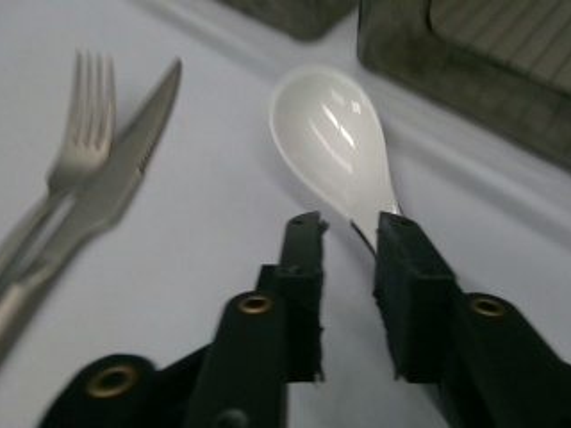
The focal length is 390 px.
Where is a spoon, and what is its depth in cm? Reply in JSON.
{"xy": [334, 134], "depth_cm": 15.2}
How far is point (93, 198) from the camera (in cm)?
15.8
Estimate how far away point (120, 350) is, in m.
0.129
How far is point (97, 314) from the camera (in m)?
0.136
